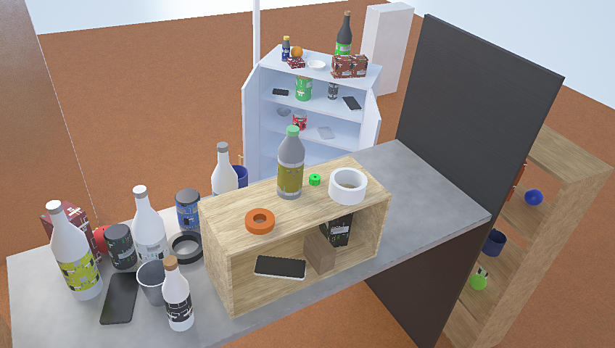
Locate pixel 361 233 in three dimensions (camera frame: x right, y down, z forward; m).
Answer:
(0.165, 0.183, 1.305)

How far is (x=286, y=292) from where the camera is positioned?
1.148 meters

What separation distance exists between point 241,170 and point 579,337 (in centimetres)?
199.4

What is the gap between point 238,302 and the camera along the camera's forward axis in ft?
3.651

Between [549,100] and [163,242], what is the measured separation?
1.111 meters

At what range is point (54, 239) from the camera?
0.973m

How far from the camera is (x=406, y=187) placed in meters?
1.550

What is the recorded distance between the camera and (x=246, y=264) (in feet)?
3.980

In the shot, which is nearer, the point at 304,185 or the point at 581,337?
the point at 304,185

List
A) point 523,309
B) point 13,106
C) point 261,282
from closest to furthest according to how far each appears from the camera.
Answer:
point 261,282 → point 13,106 → point 523,309

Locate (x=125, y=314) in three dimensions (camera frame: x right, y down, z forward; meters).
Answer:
(-0.454, 0.351, 1.065)

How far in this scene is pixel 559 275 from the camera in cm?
250.9

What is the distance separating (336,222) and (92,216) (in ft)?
5.754

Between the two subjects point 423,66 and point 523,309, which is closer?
point 423,66

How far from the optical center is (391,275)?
83.38 inches

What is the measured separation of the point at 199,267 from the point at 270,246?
214 mm

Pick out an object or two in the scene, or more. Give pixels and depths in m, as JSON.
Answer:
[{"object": "gear", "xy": [315, 179], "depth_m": 1.127}, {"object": "can", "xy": [120, 246], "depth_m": 1.119}]

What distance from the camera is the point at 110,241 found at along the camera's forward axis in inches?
43.44
